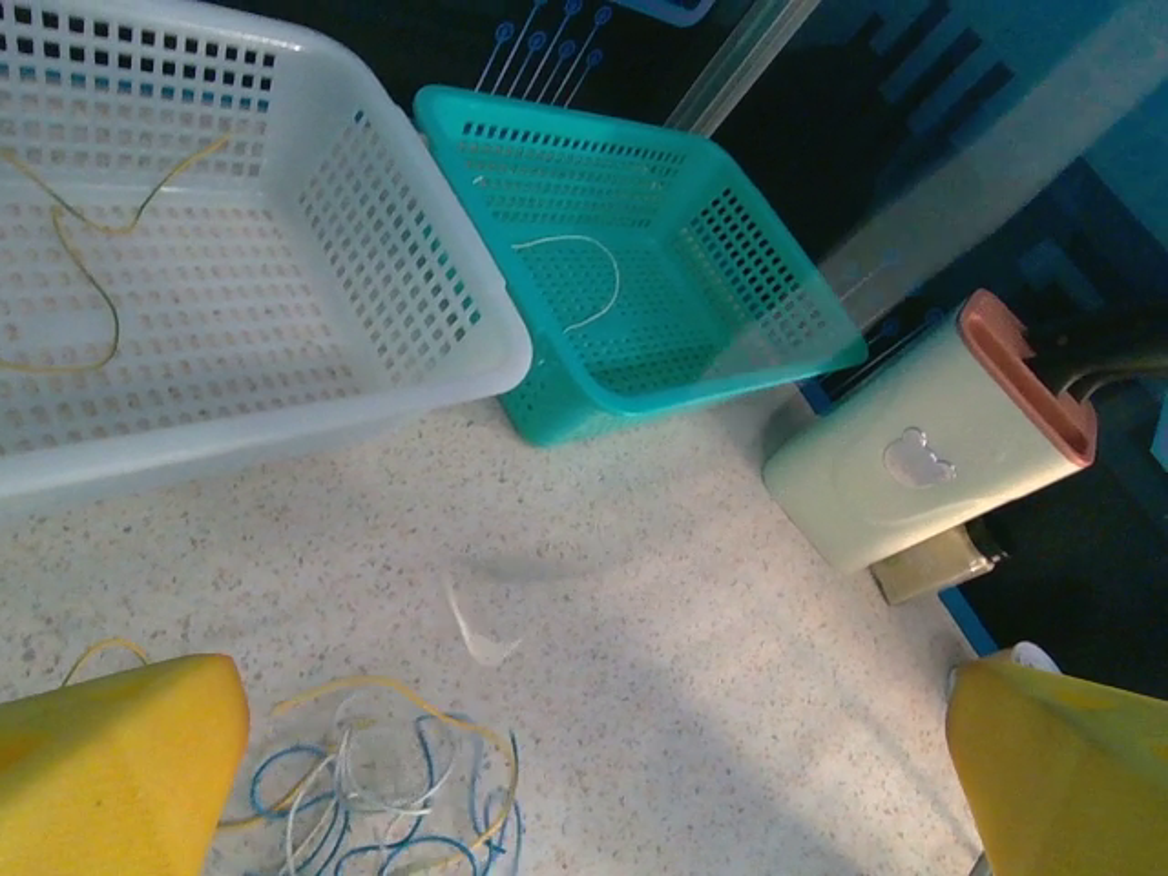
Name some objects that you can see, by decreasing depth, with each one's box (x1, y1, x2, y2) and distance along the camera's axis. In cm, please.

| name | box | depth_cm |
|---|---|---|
| teal plastic basket | [414, 86, 867, 445] | 67.2 |
| white plastic basket | [0, 0, 531, 513] | 44.7 |
| white string | [334, 692, 458, 823] | 31.3 |

